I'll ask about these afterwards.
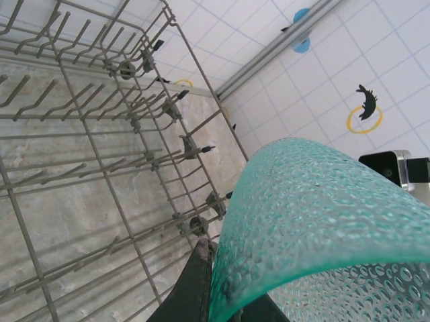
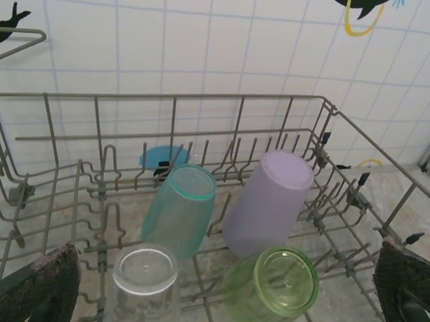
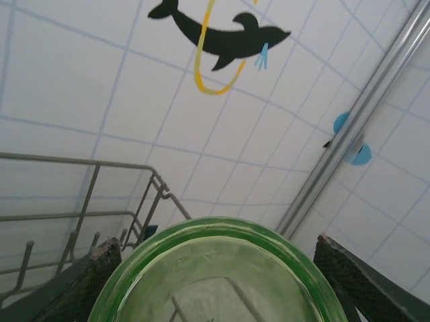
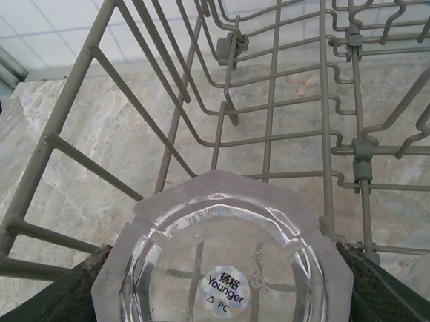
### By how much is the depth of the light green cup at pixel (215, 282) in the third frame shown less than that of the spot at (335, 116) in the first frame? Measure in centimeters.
58.1 centimetres.

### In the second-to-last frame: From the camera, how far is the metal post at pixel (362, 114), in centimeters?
Around 48.6 centimetres.

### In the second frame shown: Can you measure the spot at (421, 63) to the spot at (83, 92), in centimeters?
Around 59.5 centimetres.

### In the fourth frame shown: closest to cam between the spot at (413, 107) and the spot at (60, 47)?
The spot at (413, 107).

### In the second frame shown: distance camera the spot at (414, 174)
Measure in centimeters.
Around 66.8 centimetres.

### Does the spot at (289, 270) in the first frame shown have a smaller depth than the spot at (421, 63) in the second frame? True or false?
True.

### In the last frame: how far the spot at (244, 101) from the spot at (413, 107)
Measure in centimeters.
Around 14.5 centimetres.

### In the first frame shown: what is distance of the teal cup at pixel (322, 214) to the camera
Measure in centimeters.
Around 6.4 centimetres.

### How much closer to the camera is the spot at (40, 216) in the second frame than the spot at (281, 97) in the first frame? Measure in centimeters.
30.2 centimetres.

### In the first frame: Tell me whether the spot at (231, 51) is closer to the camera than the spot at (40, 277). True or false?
False.

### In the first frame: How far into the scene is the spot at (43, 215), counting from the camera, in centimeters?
Around 30.9 centimetres.

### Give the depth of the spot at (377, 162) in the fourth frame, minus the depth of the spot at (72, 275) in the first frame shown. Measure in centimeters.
-7.6 centimetres.

